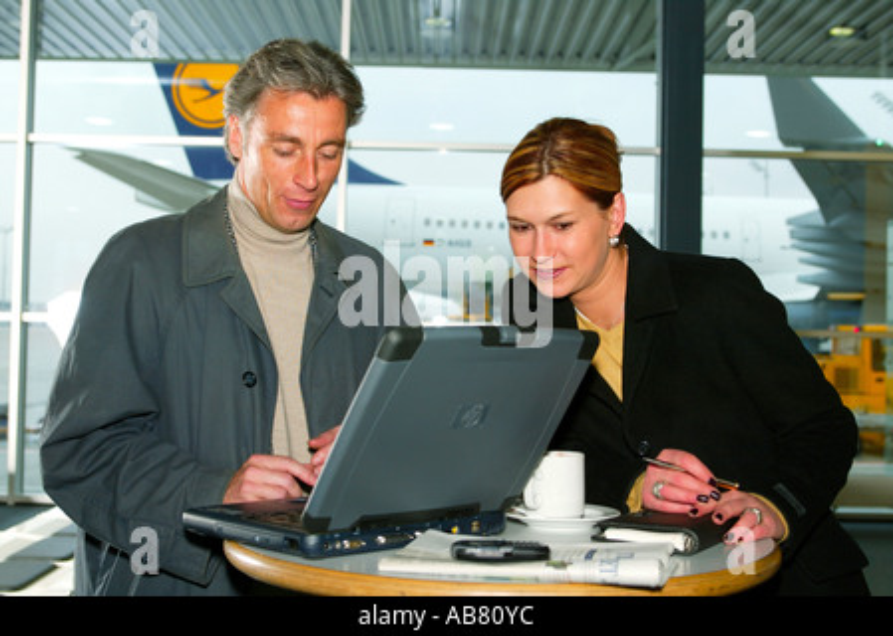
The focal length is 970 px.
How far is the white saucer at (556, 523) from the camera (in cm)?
160.4
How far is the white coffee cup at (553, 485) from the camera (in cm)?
162.9
